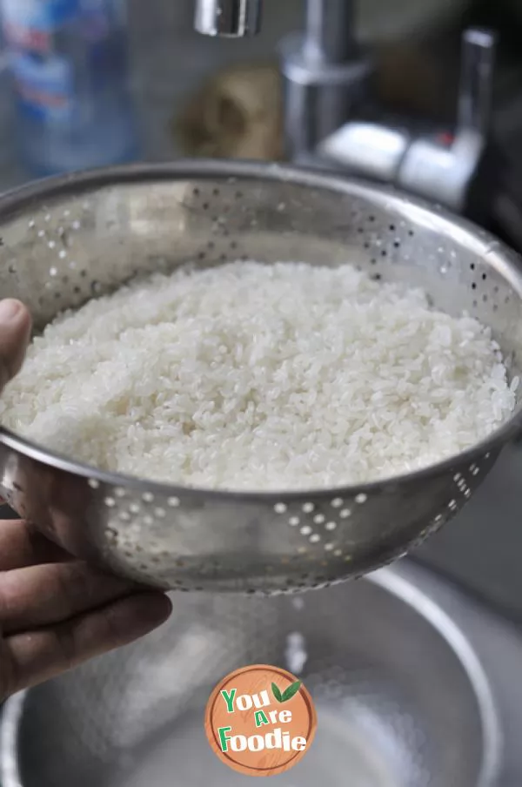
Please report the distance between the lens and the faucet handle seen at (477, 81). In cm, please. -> 96.6
